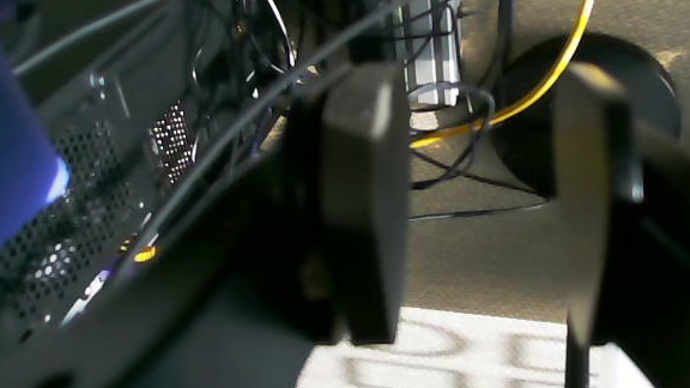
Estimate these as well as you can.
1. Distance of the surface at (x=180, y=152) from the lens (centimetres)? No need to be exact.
about 56 cm
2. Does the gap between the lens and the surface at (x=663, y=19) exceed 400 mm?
yes
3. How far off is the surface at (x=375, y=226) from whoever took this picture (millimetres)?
about 86 mm
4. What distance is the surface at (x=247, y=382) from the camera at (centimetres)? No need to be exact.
about 8 cm
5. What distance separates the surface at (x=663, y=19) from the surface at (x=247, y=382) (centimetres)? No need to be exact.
about 64 cm
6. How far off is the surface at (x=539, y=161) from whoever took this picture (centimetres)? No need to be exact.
about 67 cm
